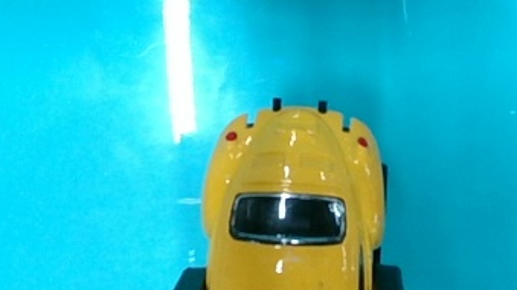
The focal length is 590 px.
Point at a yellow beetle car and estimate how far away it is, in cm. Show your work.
Position in the image: (296, 179)
Edge pixels: (207, 267), (370, 268)
Size in the image = √((370 − 207)² + (268 − 267)²) = 163 px
Physical size ≈ 3.9 cm
Distance = focal length × physical size ÷ size in the image = 590 × 3.9 ÷ 163 = 14.1 cm
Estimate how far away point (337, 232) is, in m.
0.141
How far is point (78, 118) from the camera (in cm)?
22.4
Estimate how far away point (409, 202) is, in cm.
23.4
